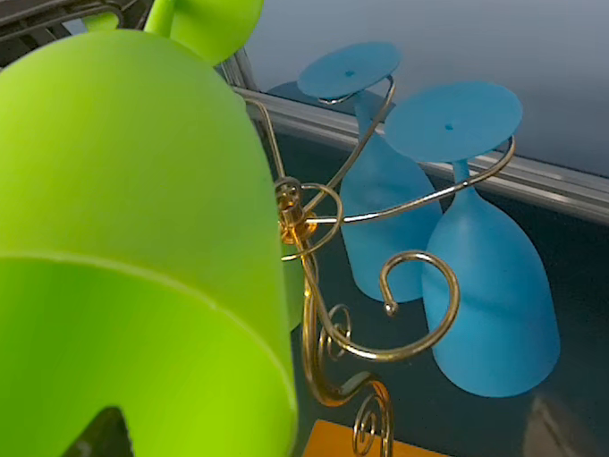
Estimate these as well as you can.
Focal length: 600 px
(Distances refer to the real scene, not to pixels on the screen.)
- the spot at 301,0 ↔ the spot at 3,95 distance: 28 inches
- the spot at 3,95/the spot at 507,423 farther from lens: the spot at 507,423
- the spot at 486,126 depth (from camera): 12 inches
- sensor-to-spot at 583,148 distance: 25 inches
